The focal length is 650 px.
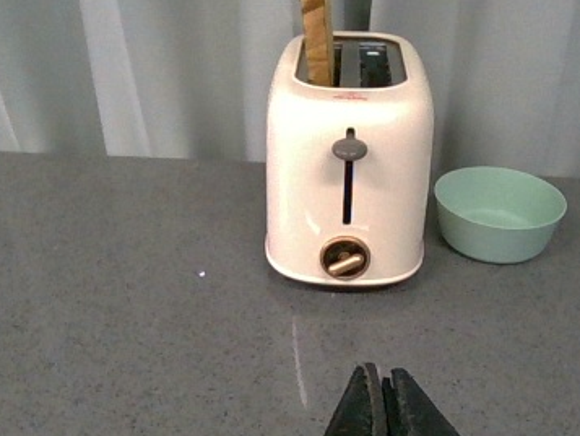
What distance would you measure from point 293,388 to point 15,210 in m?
0.386

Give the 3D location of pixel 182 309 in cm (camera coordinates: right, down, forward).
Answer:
(-8.5, 7.4, 51.8)

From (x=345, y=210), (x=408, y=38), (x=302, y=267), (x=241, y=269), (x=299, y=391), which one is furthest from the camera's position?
(x=408, y=38)

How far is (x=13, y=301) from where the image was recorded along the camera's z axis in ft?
1.750

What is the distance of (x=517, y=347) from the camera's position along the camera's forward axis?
47.5cm

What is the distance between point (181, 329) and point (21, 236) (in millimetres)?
224

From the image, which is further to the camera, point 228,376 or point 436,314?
point 436,314

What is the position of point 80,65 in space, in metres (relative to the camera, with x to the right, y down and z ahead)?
(-0.235, -0.170, 0.747)

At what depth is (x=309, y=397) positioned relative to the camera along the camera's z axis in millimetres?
432

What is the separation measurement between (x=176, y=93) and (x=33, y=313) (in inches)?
12.62

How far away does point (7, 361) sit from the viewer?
0.467 metres

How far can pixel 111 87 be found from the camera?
0.738m

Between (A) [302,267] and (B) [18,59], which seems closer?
(A) [302,267]

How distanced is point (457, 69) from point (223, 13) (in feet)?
0.850

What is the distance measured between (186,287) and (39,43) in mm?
370

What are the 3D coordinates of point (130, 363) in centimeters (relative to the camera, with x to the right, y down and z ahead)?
(-11.4, 10.4, 46.4)

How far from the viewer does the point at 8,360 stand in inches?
18.46

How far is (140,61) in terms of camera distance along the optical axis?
707 mm

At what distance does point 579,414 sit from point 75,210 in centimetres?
50.3

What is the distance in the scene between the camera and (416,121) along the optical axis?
1.529 feet

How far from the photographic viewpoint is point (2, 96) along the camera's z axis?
2.443 ft

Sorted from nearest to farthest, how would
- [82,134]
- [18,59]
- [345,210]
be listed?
[345,210] → [18,59] → [82,134]
